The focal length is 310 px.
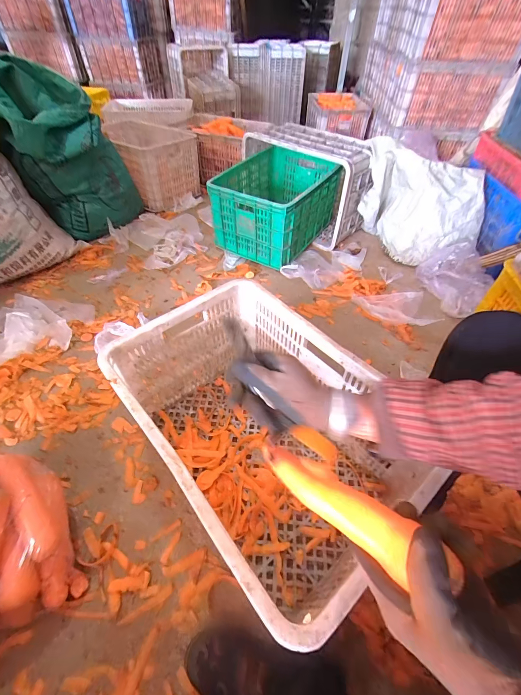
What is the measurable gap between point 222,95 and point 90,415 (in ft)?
7.39

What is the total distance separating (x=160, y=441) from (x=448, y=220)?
1.24m

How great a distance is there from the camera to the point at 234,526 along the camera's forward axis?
0.60 metres

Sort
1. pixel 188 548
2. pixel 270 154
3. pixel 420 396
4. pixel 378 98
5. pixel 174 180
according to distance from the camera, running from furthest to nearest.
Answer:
pixel 378 98
pixel 174 180
pixel 270 154
pixel 188 548
pixel 420 396

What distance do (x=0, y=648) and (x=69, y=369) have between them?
56.2 cm

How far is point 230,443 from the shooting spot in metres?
0.71

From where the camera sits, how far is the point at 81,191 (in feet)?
3.79

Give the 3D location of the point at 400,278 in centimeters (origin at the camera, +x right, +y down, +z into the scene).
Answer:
(52.6, -26.0, 114.4)

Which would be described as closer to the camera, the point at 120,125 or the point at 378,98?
the point at 120,125

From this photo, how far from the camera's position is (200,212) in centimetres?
143.5

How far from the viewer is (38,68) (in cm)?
103.4

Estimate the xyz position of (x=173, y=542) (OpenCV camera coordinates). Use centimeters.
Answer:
(-16.8, 37.4, 59.5)

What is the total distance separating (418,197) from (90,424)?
1.28 m

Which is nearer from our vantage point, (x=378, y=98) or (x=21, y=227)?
(x=21, y=227)

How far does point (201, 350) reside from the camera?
0.74 m

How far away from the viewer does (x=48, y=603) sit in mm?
494

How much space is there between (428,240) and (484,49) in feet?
3.40

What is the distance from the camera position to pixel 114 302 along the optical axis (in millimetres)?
1042

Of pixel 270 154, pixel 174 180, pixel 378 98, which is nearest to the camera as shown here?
pixel 270 154

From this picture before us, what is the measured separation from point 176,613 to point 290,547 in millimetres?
221

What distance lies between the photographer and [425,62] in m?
1.42

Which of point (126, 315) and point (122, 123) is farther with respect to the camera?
point (122, 123)

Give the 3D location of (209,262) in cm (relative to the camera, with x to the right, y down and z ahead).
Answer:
(-20.2, -34.2, 121.3)
